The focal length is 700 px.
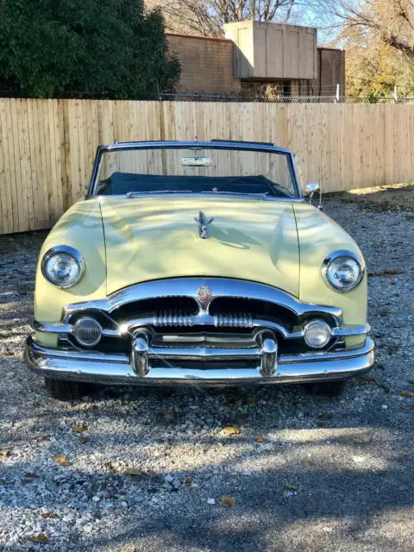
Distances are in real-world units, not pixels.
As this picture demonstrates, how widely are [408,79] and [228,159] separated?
31.6 meters

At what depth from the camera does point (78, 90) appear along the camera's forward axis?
38.3 ft

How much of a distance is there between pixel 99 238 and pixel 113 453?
1.20m

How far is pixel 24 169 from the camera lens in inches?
391

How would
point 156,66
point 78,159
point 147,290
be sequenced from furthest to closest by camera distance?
point 156,66
point 78,159
point 147,290

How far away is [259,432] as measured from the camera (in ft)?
12.7

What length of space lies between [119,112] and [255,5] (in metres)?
29.9

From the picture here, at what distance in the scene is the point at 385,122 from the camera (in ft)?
53.3

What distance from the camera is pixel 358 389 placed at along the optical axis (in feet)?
14.8

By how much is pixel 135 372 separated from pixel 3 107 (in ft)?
23.2

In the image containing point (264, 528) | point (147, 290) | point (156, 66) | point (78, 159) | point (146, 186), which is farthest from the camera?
point (156, 66)

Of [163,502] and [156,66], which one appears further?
[156,66]

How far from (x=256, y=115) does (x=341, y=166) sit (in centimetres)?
293

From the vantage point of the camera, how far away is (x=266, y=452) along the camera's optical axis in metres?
3.64

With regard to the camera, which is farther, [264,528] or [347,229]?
[347,229]

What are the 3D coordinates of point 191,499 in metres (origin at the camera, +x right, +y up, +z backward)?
(-0.07, -1.02, -3.16)

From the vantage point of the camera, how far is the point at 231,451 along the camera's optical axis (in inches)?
144

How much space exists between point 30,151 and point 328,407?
7.11 meters

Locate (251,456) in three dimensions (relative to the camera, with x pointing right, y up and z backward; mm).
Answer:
(230, -934, -3594)

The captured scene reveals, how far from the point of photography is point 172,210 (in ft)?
14.8

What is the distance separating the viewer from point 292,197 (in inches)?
206

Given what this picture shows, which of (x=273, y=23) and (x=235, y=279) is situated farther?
(x=273, y=23)

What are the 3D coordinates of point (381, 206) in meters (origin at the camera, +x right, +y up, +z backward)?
(3.45, 1.37, -13.72)
